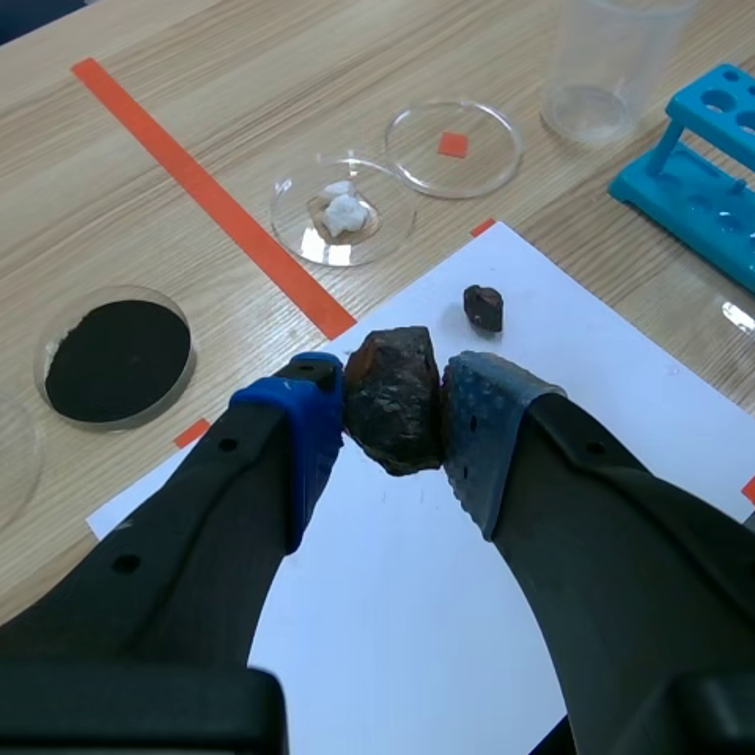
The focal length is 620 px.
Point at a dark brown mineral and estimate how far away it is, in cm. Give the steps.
Location: (392, 376)
Edges: (389, 331), (395, 476)
Size in pixels = √((395 - 389)² + (476 - 331)²) = 145 px
Real size ≈ 3.3 cm
Depth = focal length · real size / size in pixels = 620 · 3.3 / 145 = 14.1 cm
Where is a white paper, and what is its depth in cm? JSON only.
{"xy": [400, 637], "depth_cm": 27.8}
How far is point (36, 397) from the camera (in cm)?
33.9
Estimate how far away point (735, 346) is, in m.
0.345
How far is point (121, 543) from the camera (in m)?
0.079
